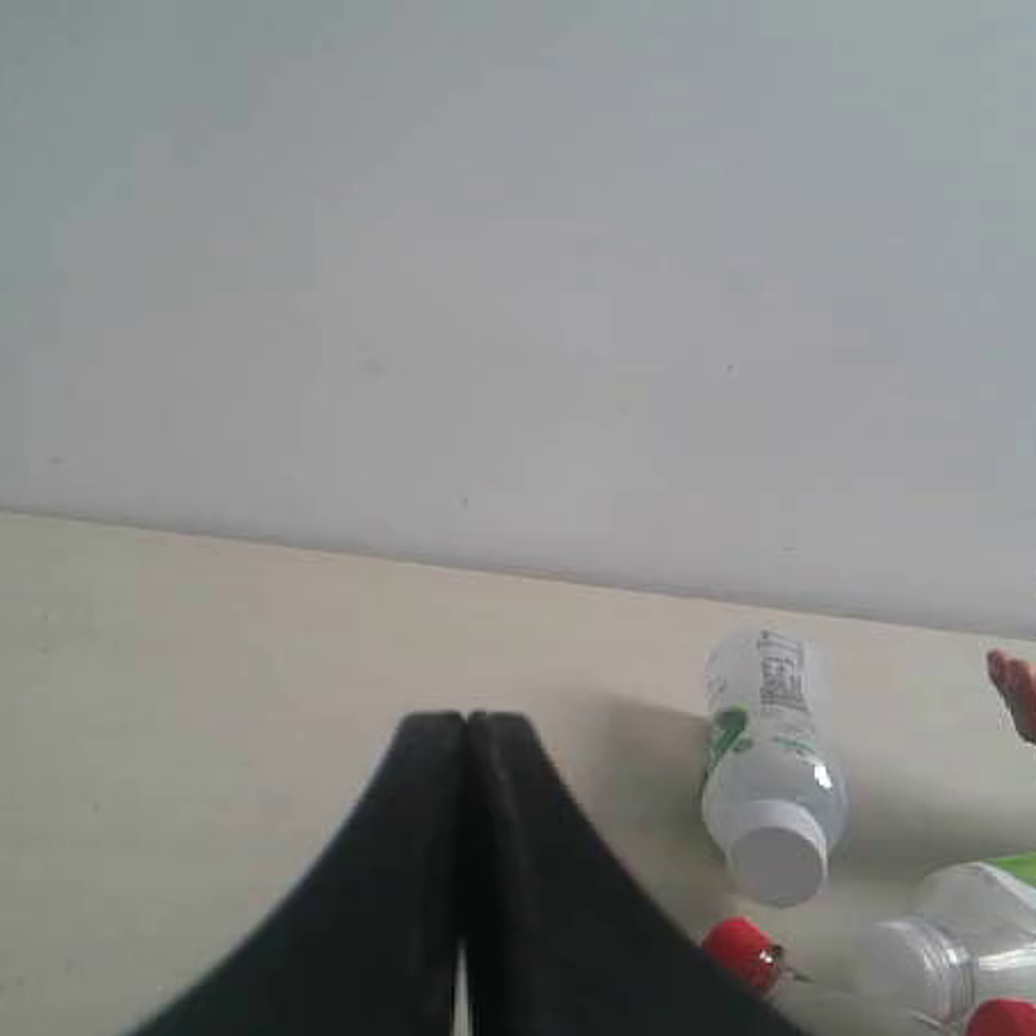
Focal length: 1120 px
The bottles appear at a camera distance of 469 mm.
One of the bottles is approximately 55 mm in width.
